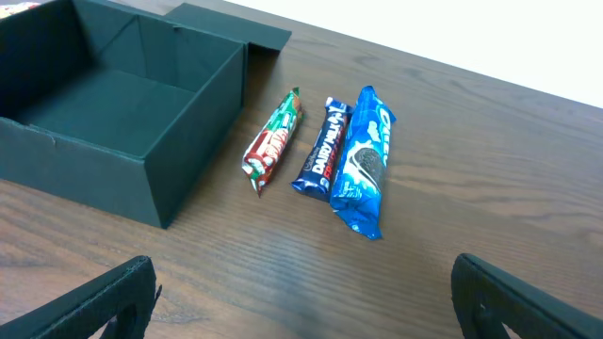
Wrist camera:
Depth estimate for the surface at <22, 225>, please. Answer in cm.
~22.2 cm

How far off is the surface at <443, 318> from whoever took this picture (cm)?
~23.3 cm

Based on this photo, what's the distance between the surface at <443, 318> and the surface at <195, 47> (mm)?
~341 mm

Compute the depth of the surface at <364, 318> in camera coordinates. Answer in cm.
~22.3 cm

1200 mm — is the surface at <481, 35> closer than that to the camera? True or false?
true

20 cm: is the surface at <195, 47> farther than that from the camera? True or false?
true

